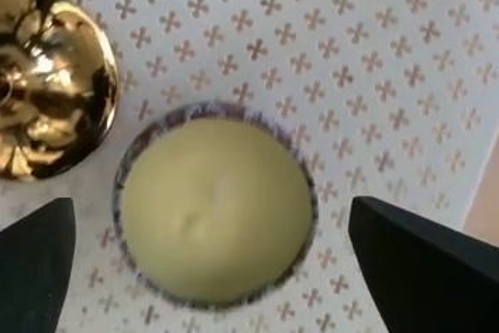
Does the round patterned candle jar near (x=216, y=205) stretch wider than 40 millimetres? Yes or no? yes
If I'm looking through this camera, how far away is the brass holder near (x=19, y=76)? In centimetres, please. The brass holder near (x=19, y=76) sits about 14.3 centimetres away.
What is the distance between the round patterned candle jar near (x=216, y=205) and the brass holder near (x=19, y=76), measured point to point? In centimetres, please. It's about 7.3 centimetres.
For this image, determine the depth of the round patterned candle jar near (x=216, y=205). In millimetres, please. I'd say 134 millimetres.
